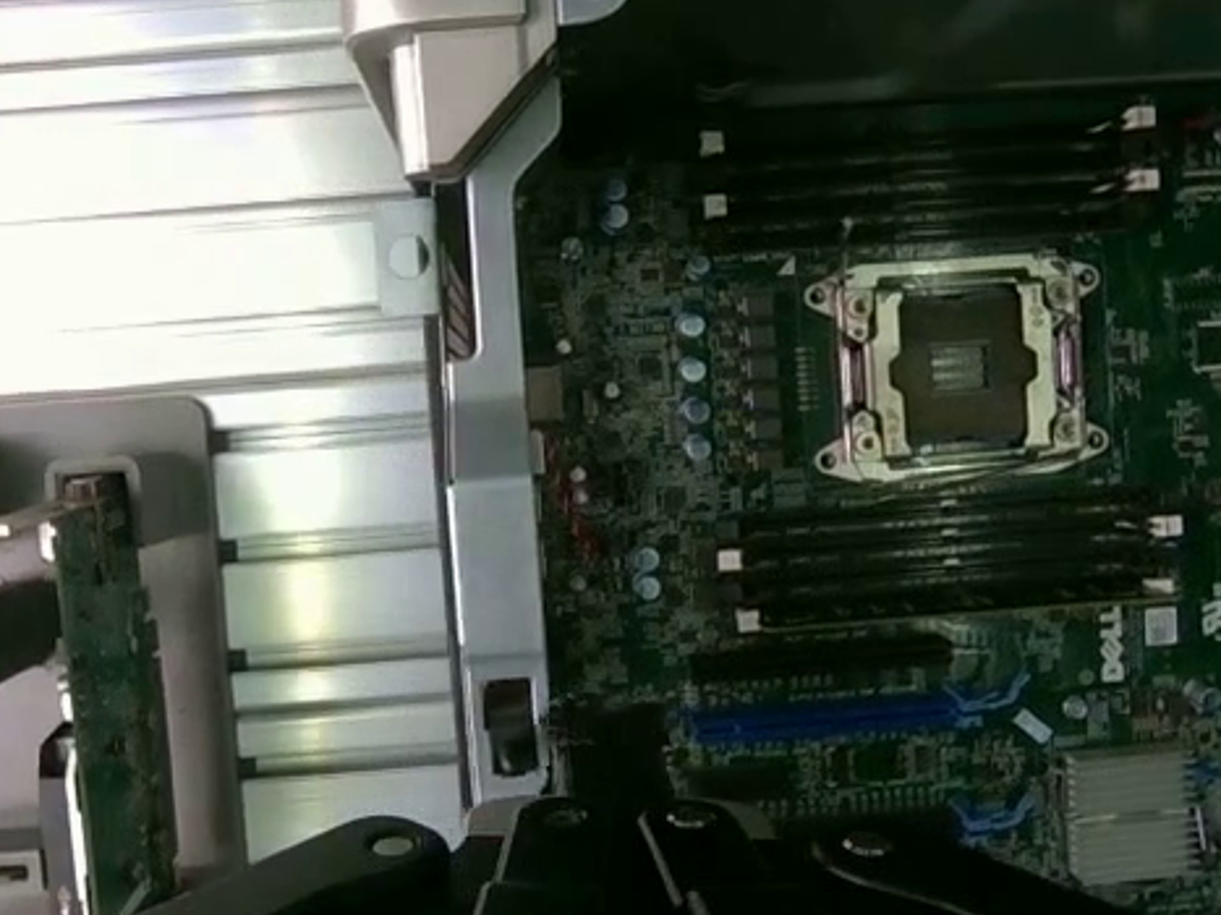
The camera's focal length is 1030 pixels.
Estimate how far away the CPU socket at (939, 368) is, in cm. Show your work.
Real size ≈ 8.3 cm
Opposite edges: (839, 375), (1079, 360)
Size in the image = √((1079 - 839)² + (375 - 360)²) = 240 px
Depth = focal length × real size / size in the image = 1030 × 8.3 / 240 = 35.6 cm
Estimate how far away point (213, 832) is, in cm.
36.6
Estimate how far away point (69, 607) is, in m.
0.28
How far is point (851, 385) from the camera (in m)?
0.35
